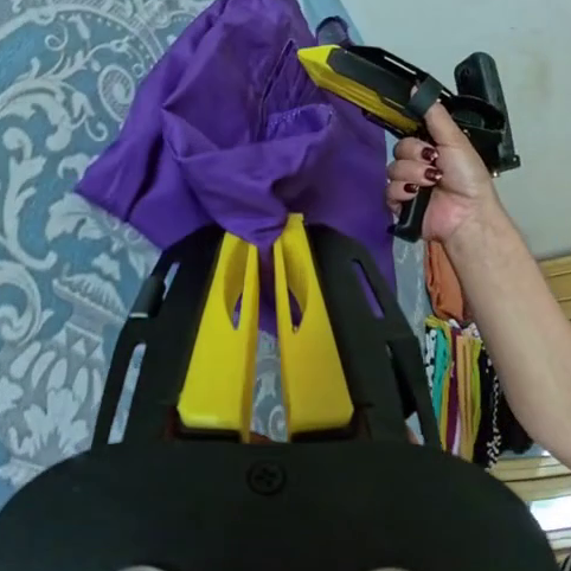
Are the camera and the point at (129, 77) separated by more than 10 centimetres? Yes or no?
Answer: yes
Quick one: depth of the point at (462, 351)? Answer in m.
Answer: roughly 1.049 metres
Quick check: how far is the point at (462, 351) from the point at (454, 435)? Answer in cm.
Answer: roughly 28.1 centimetres
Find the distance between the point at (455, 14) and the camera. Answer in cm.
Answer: roughly 78.6 centimetres
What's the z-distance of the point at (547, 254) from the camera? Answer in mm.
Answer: roughly 1970 millimetres
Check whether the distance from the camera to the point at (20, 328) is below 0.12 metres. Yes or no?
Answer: no
